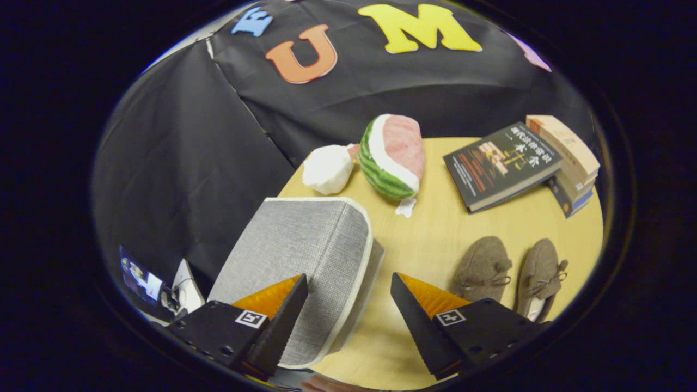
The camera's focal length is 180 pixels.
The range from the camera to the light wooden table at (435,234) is 30.2 centimetres.
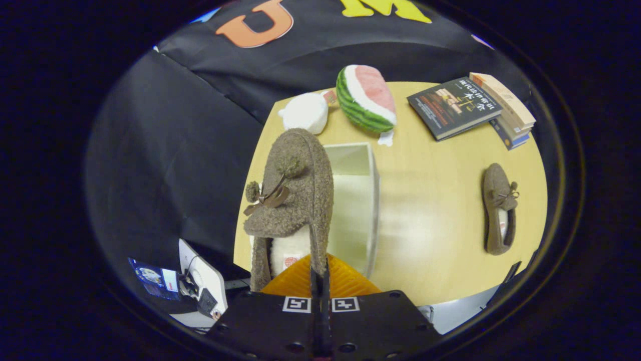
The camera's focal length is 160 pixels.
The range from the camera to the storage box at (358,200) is 35.9 centimetres.
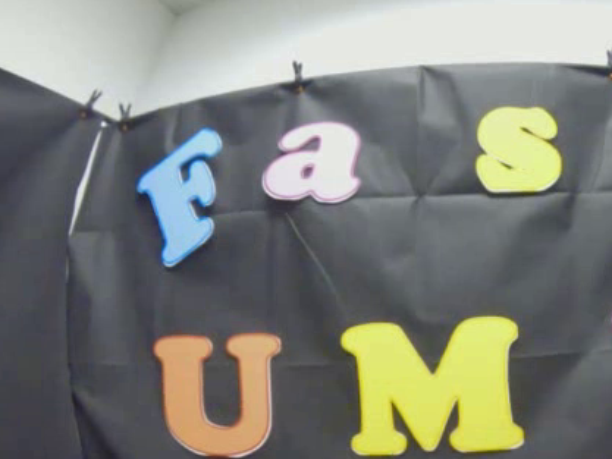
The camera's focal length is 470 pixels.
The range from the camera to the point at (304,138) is 122.1 centimetres.
